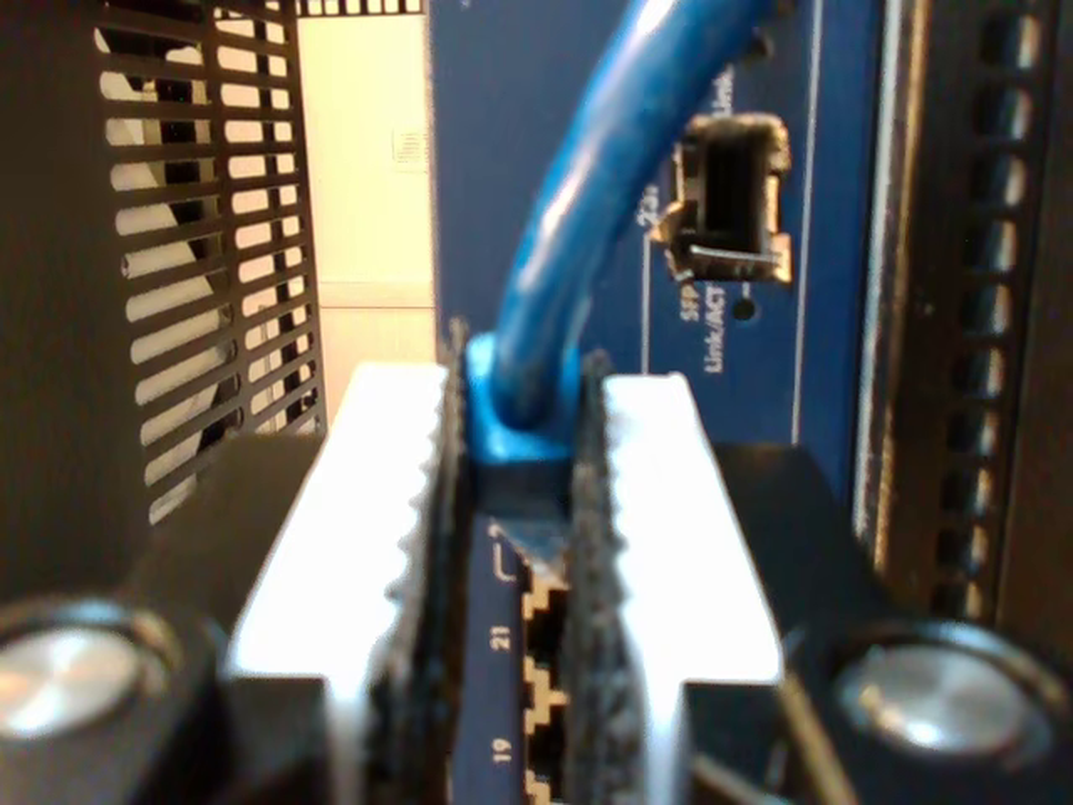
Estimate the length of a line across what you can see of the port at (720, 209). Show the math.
Physical span ≈ 1.6 cm
Opposite edges: (720, 118), (720, 279)
Apparent span = 279 − 118 = 161 px
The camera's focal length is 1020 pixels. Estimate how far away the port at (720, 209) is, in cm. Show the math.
Depth = focal length × physical span / apparent span = 1020 × 1.6 / 161 = 10.1 cm
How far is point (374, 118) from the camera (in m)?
2.107
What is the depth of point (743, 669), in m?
0.066
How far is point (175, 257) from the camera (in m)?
0.388
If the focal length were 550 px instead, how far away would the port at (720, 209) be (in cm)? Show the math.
Depth = focal length × physical span / apparent span = 550 × 1.6 / 161 = 5.5 cm
